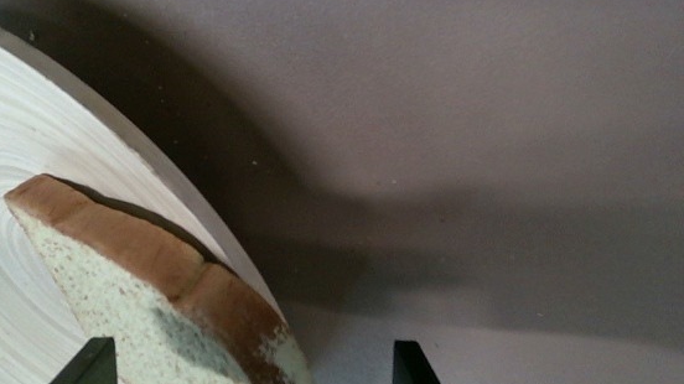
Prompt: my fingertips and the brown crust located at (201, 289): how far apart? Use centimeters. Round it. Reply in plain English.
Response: Straight-line range from the fingertips to the brown crust located at (201, 289): 4 cm.

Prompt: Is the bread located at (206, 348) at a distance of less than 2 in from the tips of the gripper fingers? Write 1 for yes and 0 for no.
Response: 1

